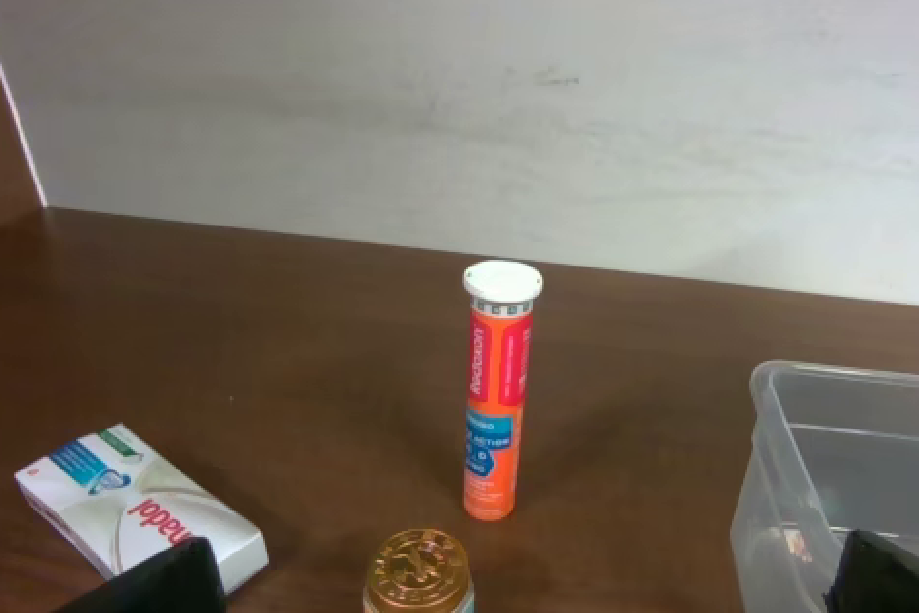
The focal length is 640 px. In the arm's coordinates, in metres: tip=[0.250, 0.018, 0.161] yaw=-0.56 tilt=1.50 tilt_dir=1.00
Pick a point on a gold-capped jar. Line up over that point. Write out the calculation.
Gold-capped jar: at (418, 590)
Spot straight below the gripper: below the image
Error right in the image ≈ -0.031 m
Error up in the image ≈ 0.091 m
Image right, in the arm's axes = (cos(yaw), sin(yaw)) = (cos(-0.56), sin(-0.56)) = (0.847, -0.531)
Image up, in the arm's axes = (-sin(yaw), cos(yaw)) = (0.531, 0.847)
Move = error right × image right + error up × image up = -0.031 × (0.847, -0.531) + 0.091 × (0.531, 0.847) = (0.022, 0.094) m
Goal = tip + move = (0.250, 0.018) + (0.022, 0.094) = (0.272, 0.112) m
Length of the move = √(0.022² + 0.094²) = 0.097 m
Lined up before moving (within 0.02 m)? 0.097 ≥ 0.02, so no
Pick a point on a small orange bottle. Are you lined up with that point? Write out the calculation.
Small orange bottle: at (500, 282)
Spot straight below the gripper: below the image
Error right in the image ≈ -0.011 m
Error up in the image ≈ 0.188 m
Image right, in the arm's axes = (cos(yaw), sin(yaw)) = (cos(-0.56), sin(-0.56)) = (0.847, -0.531)
Image up, in the arm's axes = (-sin(yaw), cos(yaw)) = (0.531, 0.847)
Move = error right × image right + error up × image up = -0.011 × (0.847, -0.531) + 0.188 × (0.531, 0.847) = (0.091, 0.165) m
Goal = tip + move = (0.250, 0.018) + (0.091, 0.165) = (0.341, 0.183) m
Length of the move = √(0.091² + 0.165²) = 0.188 m
Lined up (within 0.02 m)? 0.188 ≥ 0.02, so no
